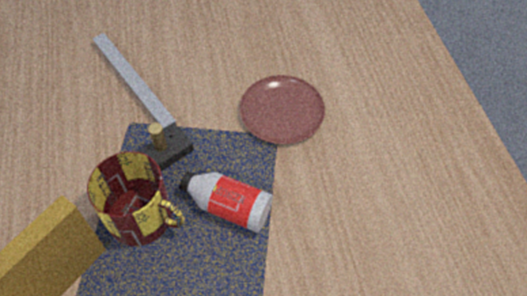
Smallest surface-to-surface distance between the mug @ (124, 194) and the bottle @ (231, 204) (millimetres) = 19
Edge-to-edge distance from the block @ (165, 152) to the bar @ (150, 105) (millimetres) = 9
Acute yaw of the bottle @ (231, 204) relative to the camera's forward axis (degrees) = 68
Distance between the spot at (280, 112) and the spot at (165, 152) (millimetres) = 206
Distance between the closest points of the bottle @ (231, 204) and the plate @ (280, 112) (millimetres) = 94
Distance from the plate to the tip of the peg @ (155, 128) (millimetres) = 51
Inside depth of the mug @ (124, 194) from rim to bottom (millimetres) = 101
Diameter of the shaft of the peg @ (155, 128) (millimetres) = 20
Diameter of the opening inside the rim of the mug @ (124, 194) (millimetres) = 93
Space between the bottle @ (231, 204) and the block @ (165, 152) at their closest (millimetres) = 44
